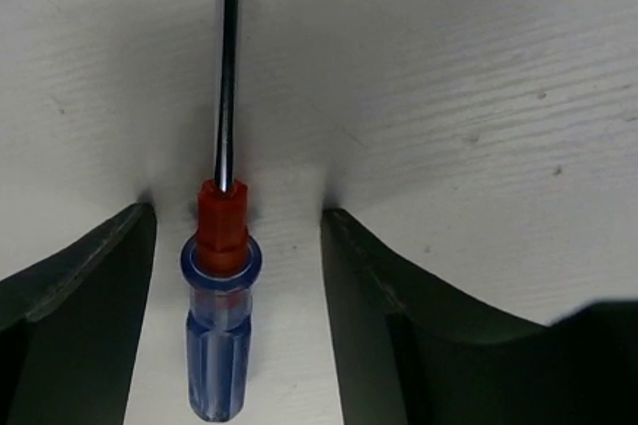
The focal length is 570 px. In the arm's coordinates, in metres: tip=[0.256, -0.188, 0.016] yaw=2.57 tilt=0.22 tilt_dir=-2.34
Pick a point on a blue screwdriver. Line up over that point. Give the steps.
Blue screwdriver: at (221, 216)
Where the gripper would land: (237, 217)
Offset right in the image ≈ -0.004 m
Offset up in the image ≈ 0.017 m
Image right, in the arm's axes = (cos(yaw), sin(yaw)) = (cos(2.57), sin(2.57)) = (-0.841, 0.541)
Image up, in the arm's axes = (-sin(yaw), cos(yaw)) = (-0.541, -0.841)
Move = offset right · image right + offset up · image up = -0.004 · (-0.841, 0.541) + 0.017 · (-0.541, -0.841) = (-0.006, -0.016) m
Goal = tip + move = (0.256, -0.188) + (-0.006, -0.016) = (0.250, -0.204) m
Length of the move = √((-0.006)² + (-0.016)²) = 0.017 m
Already lined up (within 0.02 m)? 0.017 < 0.02, so yes
